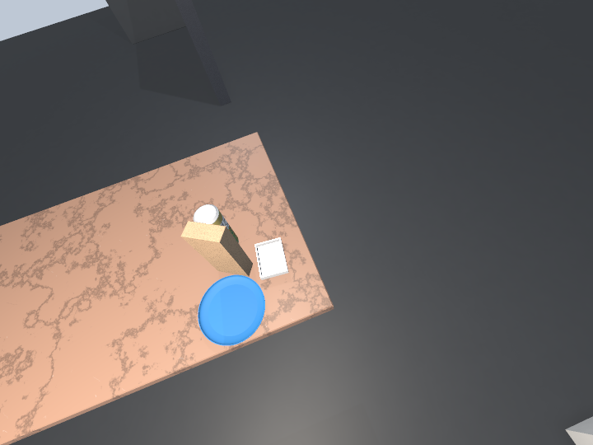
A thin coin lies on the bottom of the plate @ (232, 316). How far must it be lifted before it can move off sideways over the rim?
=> 0.9 cm.
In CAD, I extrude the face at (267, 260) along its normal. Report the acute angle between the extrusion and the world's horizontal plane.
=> 90°.
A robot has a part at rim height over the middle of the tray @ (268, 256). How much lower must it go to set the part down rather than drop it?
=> 1.0 cm.
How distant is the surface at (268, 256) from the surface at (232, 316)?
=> 14.6 cm.
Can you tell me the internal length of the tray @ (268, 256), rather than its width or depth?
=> 7.7 cm.
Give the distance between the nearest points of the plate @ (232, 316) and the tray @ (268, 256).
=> 1.2 cm.
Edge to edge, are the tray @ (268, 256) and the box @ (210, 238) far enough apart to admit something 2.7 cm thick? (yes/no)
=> No.
